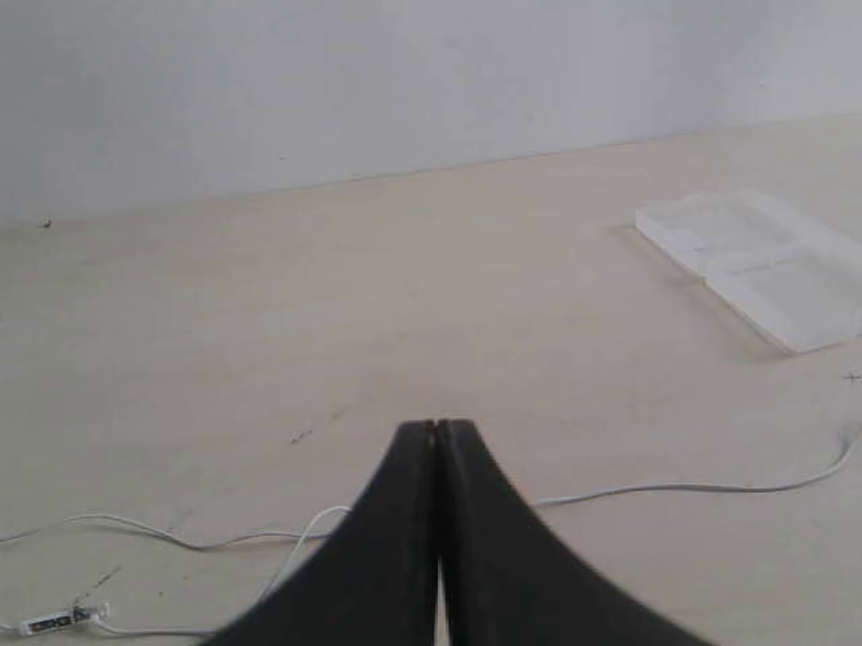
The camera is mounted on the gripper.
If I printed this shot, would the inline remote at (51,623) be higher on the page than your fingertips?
no
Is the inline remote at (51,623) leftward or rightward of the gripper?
left
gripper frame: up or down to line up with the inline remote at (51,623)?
down
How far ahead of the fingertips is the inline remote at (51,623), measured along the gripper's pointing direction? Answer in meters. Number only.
0.127
